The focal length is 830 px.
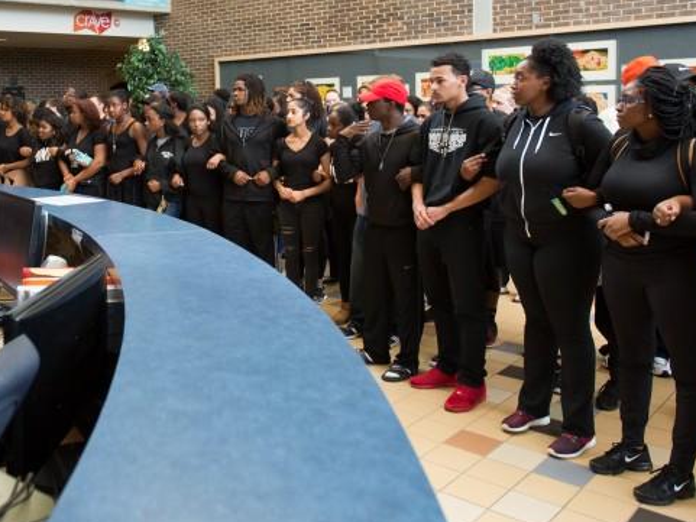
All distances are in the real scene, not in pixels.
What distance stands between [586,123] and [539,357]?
1.01m

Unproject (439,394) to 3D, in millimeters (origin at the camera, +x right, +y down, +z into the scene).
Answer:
(448, 669, 4206)

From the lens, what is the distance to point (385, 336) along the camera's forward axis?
15.2 feet

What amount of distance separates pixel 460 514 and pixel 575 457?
2.34 ft

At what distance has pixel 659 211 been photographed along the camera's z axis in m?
2.81

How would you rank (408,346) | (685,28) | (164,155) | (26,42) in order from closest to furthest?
(408,346)
(164,155)
(685,28)
(26,42)

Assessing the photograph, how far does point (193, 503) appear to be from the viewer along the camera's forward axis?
0.79 m

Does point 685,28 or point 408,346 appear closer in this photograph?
point 408,346

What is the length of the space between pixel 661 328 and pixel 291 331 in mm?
1981

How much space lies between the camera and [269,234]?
223 inches

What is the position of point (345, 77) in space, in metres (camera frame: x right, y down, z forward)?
(-0.06, -2.24, 10.20)

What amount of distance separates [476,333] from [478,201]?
0.64 meters

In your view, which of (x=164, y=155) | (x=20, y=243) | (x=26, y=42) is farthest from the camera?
(x=26, y=42)

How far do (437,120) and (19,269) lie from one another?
6.65 feet

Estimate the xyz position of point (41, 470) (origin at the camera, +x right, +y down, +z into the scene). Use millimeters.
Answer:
(-589, 403, 1524)

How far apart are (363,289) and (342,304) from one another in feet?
4.66

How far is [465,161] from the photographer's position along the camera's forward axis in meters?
3.75

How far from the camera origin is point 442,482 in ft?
10.4

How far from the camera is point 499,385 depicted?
4370 millimetres

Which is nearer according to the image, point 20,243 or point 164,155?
point 20,243

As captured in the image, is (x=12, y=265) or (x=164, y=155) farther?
(x=164, y=155)

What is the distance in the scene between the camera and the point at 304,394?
44.0 inches

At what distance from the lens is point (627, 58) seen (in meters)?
8.20
